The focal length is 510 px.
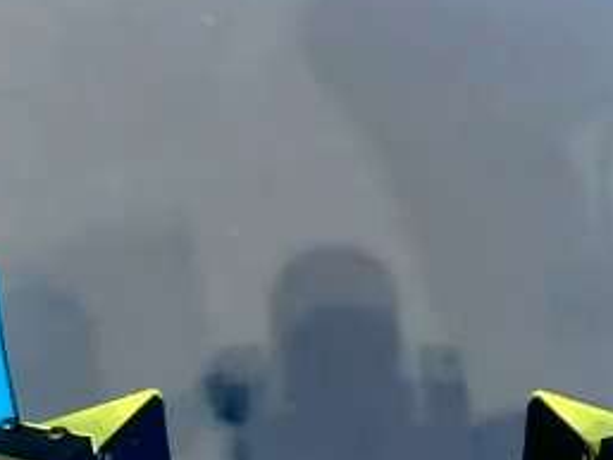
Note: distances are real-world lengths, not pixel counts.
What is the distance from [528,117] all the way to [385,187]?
0.103 metres

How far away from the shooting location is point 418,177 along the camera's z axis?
0.282 meters

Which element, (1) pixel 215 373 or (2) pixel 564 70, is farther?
(2) pixel 564 70

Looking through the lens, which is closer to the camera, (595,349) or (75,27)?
(595,349)

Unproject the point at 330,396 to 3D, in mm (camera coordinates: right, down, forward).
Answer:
(12, 89, 259)

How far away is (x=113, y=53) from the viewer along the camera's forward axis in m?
0.315

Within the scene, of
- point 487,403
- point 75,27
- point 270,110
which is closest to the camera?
point 487,403

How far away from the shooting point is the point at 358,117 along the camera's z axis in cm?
29.3

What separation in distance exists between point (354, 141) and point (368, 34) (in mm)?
77

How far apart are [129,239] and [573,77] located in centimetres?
30.1

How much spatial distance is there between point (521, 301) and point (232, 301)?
0.161m

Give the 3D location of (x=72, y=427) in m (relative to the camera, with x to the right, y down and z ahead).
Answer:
(-0.049, 0.041, 0.090)

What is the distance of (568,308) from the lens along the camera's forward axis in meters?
0.260

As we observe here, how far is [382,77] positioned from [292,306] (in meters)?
0.148

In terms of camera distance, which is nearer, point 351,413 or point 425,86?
point 351,413

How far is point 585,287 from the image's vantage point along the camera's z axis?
262mm

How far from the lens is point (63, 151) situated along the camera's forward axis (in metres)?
0.301

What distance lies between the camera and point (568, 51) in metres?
0.295

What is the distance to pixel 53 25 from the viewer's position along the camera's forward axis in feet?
1.072

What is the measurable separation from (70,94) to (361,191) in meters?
0.208

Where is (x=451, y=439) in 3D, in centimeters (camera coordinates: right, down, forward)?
(7.7, 11.5, 25.0)

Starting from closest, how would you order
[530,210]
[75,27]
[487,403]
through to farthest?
[487,403] → [530,210] → [75,27]

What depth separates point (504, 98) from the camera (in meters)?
0.290
